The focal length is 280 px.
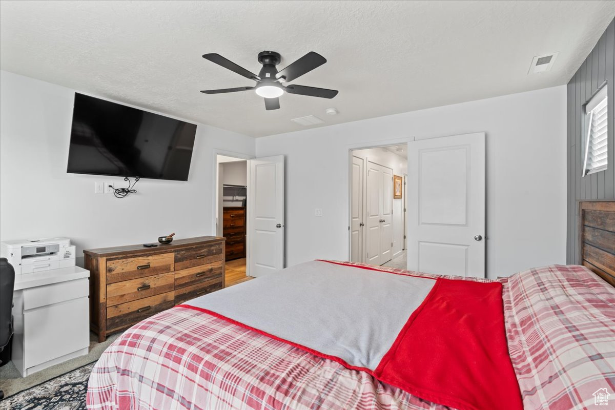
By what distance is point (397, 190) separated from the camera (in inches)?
261

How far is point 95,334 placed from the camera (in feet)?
9.09

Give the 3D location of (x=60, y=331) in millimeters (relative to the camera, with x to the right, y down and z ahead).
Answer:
(-1980, 1016, 2258)

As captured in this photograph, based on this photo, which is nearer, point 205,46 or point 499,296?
point 499,296

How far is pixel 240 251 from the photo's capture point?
20.5 feet

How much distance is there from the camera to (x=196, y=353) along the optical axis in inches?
41.6

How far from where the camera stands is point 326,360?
39.9 inches

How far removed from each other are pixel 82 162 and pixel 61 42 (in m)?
1.20

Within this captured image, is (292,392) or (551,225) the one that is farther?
(551,225)

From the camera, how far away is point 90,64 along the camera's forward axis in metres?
2.29

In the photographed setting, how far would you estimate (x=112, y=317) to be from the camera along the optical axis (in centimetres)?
268

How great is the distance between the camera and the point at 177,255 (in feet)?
10.6

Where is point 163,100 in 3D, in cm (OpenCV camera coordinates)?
(-158, -115, 310)

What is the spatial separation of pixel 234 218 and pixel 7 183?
384 cm

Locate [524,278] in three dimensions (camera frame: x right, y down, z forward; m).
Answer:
(1.23, 0.41, 1.60)

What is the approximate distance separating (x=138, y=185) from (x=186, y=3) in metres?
2.39

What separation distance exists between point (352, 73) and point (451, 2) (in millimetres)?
954

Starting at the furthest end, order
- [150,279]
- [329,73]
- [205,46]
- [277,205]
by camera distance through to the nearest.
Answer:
[277,205] > [150,279] > [329,73] > [205,46]

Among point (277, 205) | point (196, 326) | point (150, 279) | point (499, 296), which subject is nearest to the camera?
point (196, 326)

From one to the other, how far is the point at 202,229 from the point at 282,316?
9.99 ft

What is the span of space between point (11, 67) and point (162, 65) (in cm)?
129

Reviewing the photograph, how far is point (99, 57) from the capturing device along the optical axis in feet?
7.12

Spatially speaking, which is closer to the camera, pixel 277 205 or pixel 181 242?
pixel 181 242
